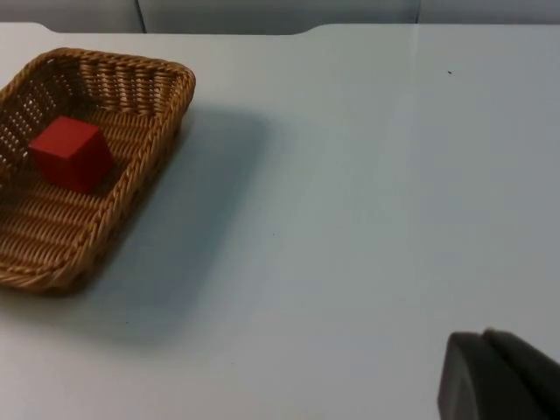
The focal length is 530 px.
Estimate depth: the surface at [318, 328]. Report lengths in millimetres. about 437 mm
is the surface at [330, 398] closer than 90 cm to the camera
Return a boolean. true
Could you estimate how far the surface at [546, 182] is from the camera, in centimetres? about 53.0 cm
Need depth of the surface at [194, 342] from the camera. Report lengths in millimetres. about 435 mm
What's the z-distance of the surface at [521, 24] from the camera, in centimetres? about 74.7 cm
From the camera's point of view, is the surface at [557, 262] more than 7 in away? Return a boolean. true
